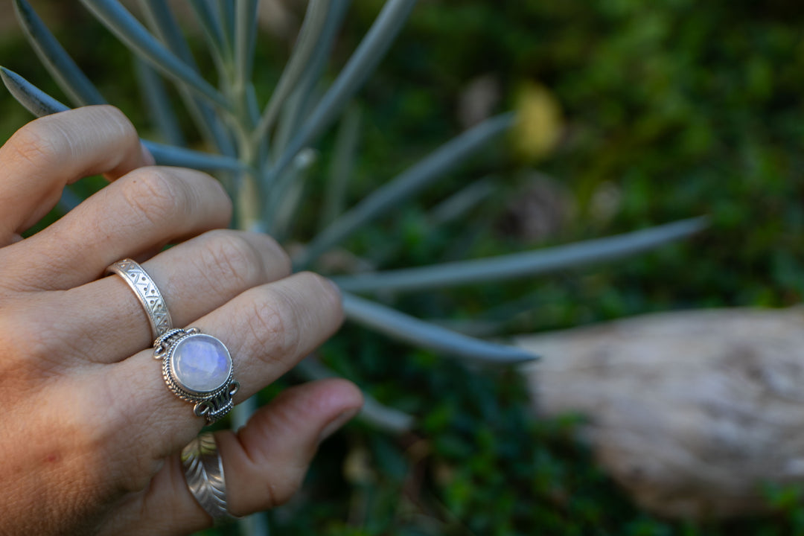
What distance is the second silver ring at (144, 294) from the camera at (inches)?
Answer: Roughly 5.1 inches
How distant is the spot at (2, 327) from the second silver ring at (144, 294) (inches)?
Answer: Roughly 0.9 inches
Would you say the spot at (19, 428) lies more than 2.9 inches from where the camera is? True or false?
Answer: True
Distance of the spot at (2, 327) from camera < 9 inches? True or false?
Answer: True
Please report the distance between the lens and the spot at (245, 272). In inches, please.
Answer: Roughly 5.5 inches
